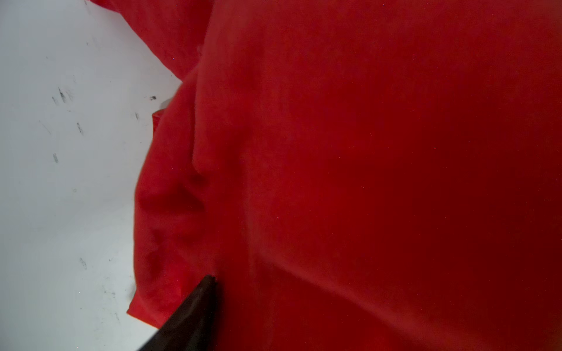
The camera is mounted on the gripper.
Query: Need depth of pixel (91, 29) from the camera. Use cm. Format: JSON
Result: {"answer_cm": 19.9}
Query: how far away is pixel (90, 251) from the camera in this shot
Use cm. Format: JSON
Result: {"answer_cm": 20.6}
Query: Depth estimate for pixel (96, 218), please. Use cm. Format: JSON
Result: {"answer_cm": 20.4}
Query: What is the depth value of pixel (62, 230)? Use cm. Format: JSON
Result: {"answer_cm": 20.7}
